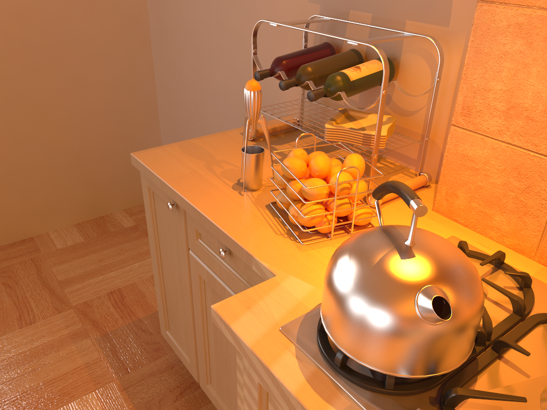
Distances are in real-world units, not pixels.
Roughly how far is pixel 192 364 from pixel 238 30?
4.16 feet

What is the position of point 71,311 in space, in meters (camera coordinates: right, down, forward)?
(-0.89, 0.47, 2.09)

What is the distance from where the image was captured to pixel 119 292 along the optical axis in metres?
2.21

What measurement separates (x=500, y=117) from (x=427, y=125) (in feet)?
0.85

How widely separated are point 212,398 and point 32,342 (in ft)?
2.90

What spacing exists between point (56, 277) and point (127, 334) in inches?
22.7

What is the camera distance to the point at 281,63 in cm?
135

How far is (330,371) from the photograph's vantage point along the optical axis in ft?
2.37

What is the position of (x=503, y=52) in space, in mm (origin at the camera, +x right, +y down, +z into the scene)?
(448, -297, 922)

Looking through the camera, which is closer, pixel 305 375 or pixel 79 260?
pixel 305 375

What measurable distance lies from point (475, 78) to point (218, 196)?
0.65 metres

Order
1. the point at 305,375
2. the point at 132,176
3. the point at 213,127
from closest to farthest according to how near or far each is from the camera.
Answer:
1. the point at 305,375
2. the point at 213,127
3. the point at 132,176

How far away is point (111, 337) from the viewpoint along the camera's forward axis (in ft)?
6.44

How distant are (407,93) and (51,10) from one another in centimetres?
180

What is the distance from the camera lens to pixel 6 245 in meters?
2.52

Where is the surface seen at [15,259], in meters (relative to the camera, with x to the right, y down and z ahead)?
(-1.31, 0.28, 2.41)

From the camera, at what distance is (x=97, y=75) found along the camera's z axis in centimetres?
245

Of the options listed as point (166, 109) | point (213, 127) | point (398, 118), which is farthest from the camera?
point (166, 109)

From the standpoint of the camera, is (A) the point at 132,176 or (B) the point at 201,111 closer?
(B) the point at 201,111

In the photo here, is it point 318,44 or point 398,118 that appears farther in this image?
point 318,44

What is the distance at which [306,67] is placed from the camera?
1.28 meters

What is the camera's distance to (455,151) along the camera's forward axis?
42.1 inches

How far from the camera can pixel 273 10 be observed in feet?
5.47
